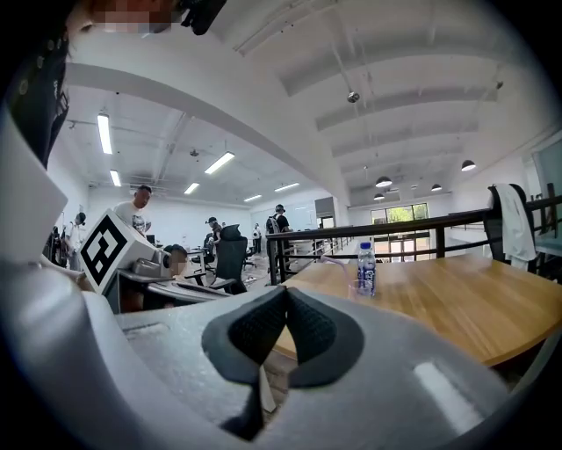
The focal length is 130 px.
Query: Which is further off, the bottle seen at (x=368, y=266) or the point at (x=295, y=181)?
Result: the point at (x=295, y=181)
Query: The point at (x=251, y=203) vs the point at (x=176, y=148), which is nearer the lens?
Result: the point at (x=176, y=148)
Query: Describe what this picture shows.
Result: A fisheye view past a gripper's dark jaws shows a large white room with a wooden table, a black railing, office chairs and several people in the background.
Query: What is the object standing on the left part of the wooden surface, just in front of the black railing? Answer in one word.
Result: Bottle
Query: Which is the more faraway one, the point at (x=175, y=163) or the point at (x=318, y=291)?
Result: the point at (x=175, y=163)
